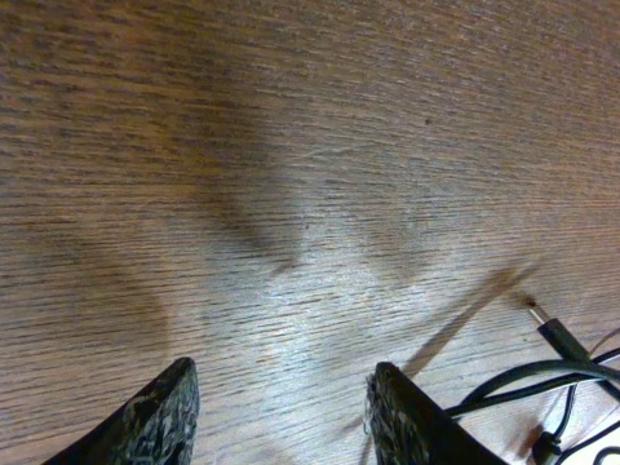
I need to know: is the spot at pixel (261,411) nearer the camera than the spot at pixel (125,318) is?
No.
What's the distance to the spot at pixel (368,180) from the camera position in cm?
Approx. 10.1 centimeters.
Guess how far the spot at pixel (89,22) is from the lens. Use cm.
Approx. 6.3 centimeters.
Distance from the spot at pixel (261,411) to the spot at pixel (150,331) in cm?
Approx. 5.1 centimeters.
